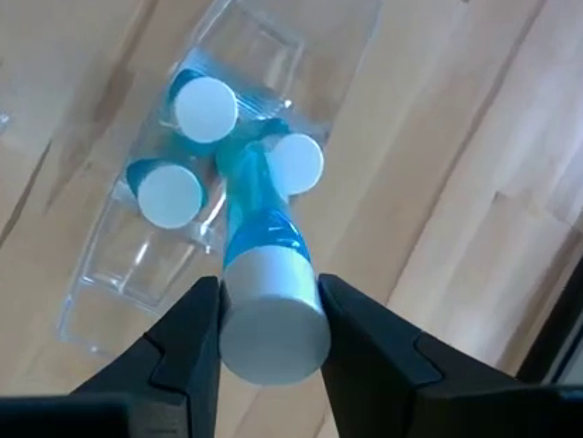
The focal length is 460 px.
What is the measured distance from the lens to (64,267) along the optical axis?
0.773ft

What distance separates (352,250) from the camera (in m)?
0.296

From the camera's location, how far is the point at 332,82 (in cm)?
27.4

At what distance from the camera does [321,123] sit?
10.83 inches

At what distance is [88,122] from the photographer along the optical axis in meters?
0.229

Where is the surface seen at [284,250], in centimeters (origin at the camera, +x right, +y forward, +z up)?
(-0.2, 10.3, -0.7)

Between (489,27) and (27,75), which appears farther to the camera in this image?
(489,27)

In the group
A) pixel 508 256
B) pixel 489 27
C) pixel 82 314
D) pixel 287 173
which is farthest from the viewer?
pixel 508 256

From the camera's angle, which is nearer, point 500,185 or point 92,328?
point 92,328

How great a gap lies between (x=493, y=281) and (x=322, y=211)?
0.143 meters

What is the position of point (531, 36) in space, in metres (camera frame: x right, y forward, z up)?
(0.153, 0.318, 0.118)

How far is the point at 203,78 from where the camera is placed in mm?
156

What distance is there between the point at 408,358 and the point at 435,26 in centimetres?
27.0

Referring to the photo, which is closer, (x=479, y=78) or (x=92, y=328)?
(x=92, y=328)

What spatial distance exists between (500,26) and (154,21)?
216 millimetres

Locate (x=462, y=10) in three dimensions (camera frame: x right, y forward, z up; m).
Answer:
(0.103, 0.296, 0.128)

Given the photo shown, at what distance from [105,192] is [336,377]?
7.45 inches

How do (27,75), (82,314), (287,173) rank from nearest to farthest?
(287,173)
(27,75)
(82,314)

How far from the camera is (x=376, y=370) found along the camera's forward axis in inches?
2.87

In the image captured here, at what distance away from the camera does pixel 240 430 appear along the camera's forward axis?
28.9 cm

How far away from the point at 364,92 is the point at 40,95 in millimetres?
182

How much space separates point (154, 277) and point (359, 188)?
0.135m

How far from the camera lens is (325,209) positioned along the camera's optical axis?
28.5 centimetres
